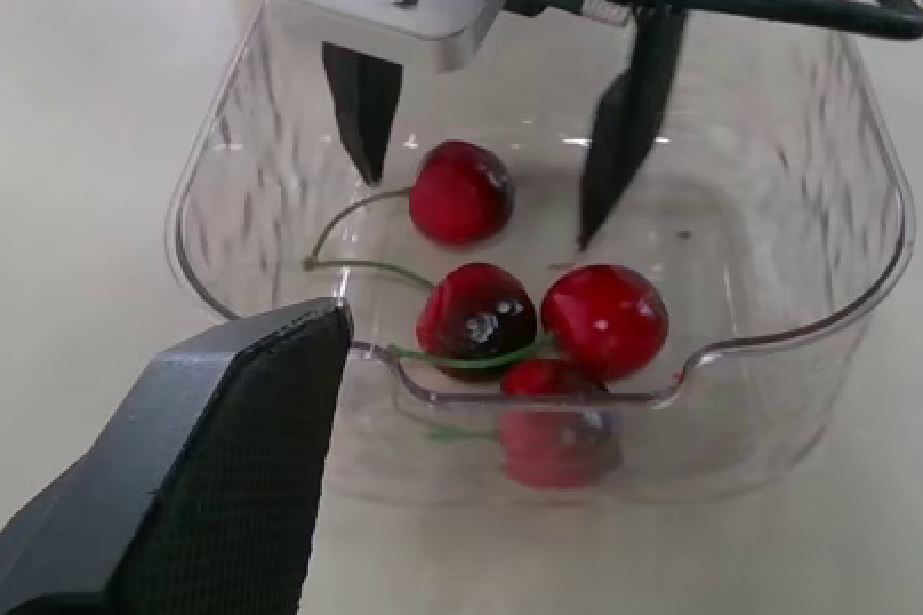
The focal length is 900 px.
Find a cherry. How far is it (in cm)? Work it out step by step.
Position in the image: (606, 318)
Opposite edges: (565, 276), (649, 360)
Apparent size = √((649 − 565)² + (360 − 276)²) = 119 px
Physical size ≈ 3.0 cm
Depth = focal length × physical size ÷ apparent size = 900 × 3.0 ÷ 119 = 22.7 cm
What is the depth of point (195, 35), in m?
0.347
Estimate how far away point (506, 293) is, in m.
0.234
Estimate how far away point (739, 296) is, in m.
0.256
